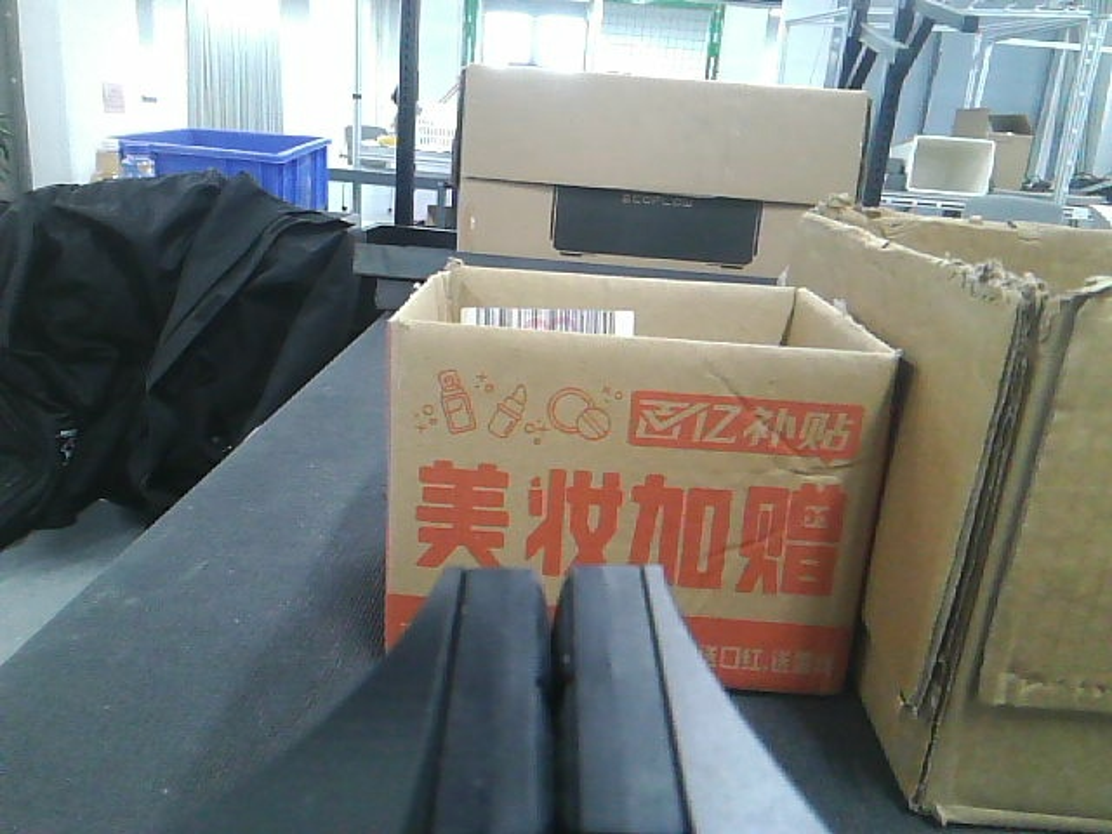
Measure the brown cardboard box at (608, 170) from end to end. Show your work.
Physical size ≈ 50.1 cm
Edges: (461, 160), (855, 187)
Apparent size = √((855 - 461)² + (187 - 160)²) = 395 px
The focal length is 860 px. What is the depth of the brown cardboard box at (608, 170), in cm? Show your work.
Depth = focal length × physical size / apparent size = 860 × 50.1 / 395 = 109.1 cm
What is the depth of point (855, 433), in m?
0.323
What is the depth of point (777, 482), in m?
0.331
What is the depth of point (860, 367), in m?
0.315
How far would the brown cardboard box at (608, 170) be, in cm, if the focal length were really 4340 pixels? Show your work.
Depth = focal length × physical size / apparent size = 4340 × 50.1 / 395 = 550.5 cm
